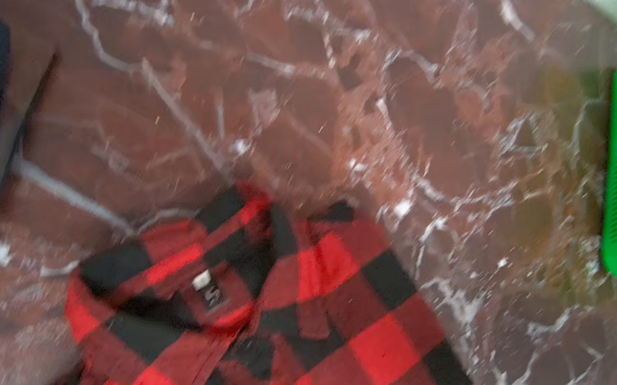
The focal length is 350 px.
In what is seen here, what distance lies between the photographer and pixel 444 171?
388mm

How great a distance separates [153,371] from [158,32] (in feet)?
0.748

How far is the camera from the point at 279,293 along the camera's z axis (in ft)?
0.780

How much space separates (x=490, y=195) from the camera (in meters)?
0.416

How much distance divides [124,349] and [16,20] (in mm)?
213

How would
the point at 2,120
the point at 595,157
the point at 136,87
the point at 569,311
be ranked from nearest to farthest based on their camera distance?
1. the point at 2,120
2. the point at 136,87
3. the point at 569,311
4. the point at 595,157

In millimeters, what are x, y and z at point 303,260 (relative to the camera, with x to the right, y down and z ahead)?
(-4, 49, 258)

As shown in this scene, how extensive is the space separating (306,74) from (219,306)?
0.206 meters

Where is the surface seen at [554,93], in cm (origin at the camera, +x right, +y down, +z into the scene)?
(33.0, -12.2, 49.9)

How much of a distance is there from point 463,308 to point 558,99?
0.314m

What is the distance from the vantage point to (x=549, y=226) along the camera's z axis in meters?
0.460

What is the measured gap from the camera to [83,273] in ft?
0.649

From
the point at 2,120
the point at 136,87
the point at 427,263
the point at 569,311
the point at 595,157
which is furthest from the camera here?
the point at 595,157

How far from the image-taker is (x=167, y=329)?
0.213 m

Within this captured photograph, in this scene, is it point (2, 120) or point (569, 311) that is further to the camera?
point (569, 311)

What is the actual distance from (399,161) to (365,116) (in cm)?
5.5

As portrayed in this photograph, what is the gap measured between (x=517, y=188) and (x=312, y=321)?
32.8 centimetres

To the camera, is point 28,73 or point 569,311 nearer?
point 28,73

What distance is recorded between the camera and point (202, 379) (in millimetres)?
216

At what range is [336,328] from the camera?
9.92 inches

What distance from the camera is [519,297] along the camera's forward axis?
0.419m

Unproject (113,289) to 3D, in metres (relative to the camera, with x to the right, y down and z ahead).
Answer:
(-0.122, 0.057, 0.207)

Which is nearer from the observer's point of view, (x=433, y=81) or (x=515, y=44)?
(x=433, y=81)
